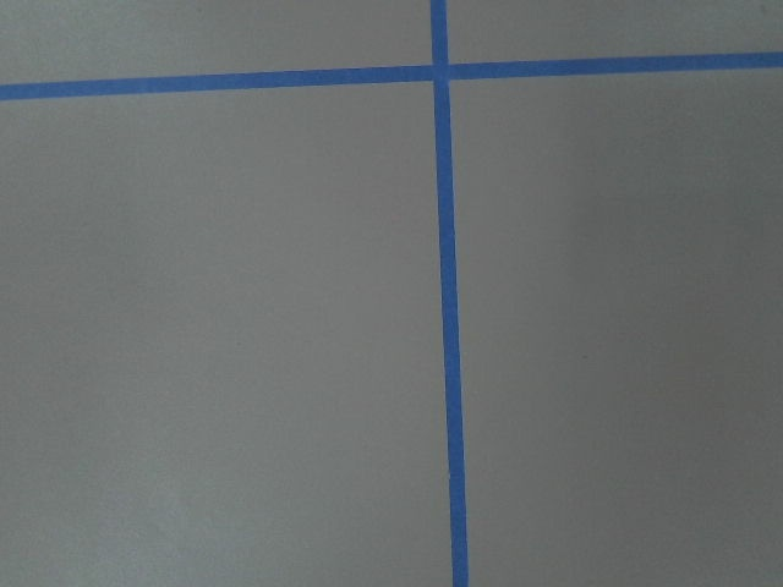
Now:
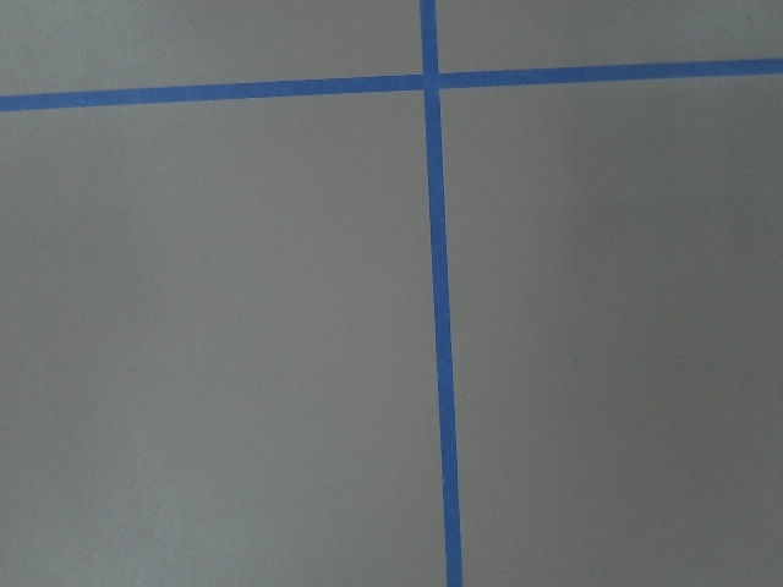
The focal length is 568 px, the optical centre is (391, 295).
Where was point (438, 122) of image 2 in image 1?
[447, 114]
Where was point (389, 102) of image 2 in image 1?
[398, 93]
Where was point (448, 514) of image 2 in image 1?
[454, 509]
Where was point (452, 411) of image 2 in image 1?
[458, 406]
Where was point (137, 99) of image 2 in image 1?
[143, 88]
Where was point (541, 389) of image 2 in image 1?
[548, 384]
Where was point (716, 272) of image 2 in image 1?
[726, 267]
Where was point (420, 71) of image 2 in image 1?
[429, 62]
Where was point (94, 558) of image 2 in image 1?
[98, 550]
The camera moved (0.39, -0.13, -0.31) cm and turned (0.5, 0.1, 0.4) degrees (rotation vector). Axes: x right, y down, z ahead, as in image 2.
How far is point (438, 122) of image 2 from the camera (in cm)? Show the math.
Same point in image 1: (447, 114)
Lens distortion: small
Corrected for the turn = (447, 114) rotated by (-0.5, -0.1, -0.4) degrees = (445, 119)
Shift in x = 445 − 438 = 7 px, too small to triangulate
Depth by eye ≈ 36.2 cm
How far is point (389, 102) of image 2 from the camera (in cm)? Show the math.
Same point in image 1: (398, 93)
Lens distortion: small
Corrected for the turn = (398, 93) rotated by (-0.5, -0.1, -0.4) degrees = (396, 99)
Shift in x = 396 − 389 = 7 px, too small to triangulate
Depth by eye ≈ 36.2 cm
